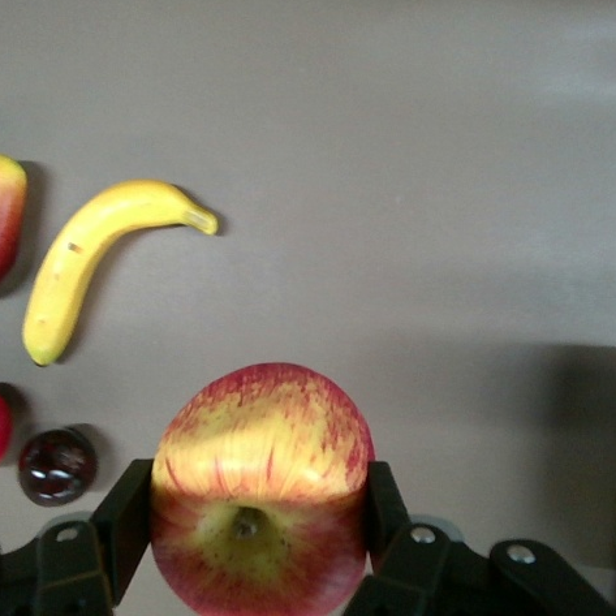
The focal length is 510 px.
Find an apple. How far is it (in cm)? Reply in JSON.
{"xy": [258, 478], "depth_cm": 13.0}
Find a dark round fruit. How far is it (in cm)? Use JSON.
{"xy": [59, 460], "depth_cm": 39.5}
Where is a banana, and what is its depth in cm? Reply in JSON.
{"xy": [134, 205], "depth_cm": 38.5}
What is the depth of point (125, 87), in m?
0.41
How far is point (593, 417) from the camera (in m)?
0.40
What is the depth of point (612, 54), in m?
0.38
